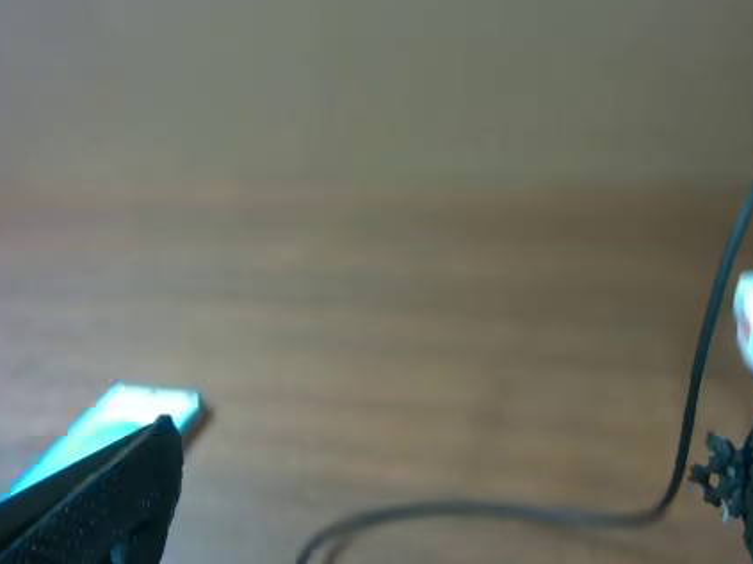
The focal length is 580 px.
the phone sideways correction (inches) ... left by 7.8
gripper advance to level with the phone (inches) ... 7.9
